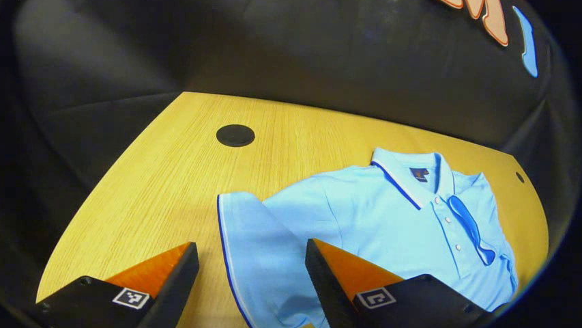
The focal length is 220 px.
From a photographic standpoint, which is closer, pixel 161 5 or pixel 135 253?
pixel 135 253

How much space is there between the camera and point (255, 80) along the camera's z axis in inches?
13.89

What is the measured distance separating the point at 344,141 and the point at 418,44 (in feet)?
0.829

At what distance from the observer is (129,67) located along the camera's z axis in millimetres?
274

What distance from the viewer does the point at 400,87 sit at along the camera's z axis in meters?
0.354

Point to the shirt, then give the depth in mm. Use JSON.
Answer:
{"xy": [385, 218], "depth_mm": 224}

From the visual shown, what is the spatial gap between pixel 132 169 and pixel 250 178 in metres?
0.143

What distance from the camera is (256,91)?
36.9 cm

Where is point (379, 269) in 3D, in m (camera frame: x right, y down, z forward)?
(0.053, 0.068, 0.105)

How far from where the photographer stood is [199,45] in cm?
28.8

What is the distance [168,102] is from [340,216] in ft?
1.224

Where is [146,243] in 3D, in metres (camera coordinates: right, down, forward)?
(-0.123, 0.083, 0.150)

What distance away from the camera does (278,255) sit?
0.170 m

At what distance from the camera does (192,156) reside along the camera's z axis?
24.7 centimetres

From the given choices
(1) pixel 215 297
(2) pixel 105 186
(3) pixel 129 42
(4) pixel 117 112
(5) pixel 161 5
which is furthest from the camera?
(4) pixel 117 112

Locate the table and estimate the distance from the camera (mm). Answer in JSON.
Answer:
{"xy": [175, 176], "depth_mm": 216}

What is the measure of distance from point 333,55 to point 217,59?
0.194m

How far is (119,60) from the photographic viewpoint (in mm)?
256

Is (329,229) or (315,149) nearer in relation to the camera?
(329,229)
